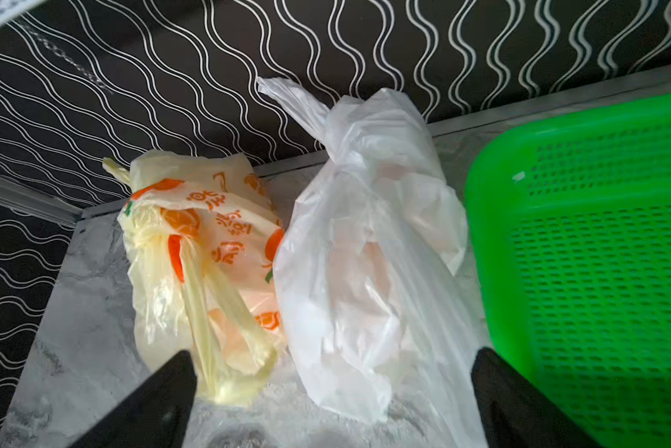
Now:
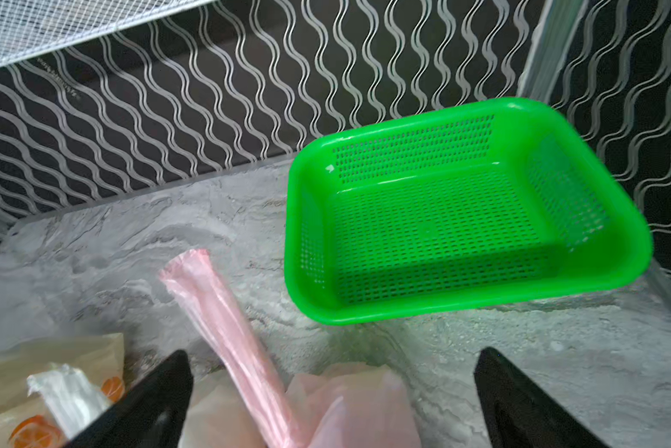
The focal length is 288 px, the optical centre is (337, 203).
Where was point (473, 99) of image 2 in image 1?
out of view
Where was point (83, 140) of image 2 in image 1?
[133, 124]
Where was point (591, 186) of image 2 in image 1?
out of view
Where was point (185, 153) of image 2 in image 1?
[261, 134]
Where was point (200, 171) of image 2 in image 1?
[281, 155]
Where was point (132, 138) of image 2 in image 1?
[194, 118]
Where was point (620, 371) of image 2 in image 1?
out of view
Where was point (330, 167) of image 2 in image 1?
[520, 175]
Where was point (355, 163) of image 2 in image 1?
[559, 168]
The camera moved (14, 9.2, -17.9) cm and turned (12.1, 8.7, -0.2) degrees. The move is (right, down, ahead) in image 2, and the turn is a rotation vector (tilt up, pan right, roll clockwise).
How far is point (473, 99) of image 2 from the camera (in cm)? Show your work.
In image 1: out of view, so can't triangulate
Depth by eye ≈ 59.4 cm
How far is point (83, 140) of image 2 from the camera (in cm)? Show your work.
In image 1: (133, 124)
Lens distortion: small
Without the rotation = (133, 124) rotated by (-12.1, -8.7, 0.2) degrees = (69, 180)
Shift in y = 180 - 140 = 40 px
Pixels from centre = 180 - 203 = -23 px
Depth = (focal length × move down - pixels from centre × move ahead) / shift = (288 × 9.2 - (-23) × (-17.9)) / 40 = (2649.6 - 411.7) / 40 = 2237.9 / 40 = 55.9 cm
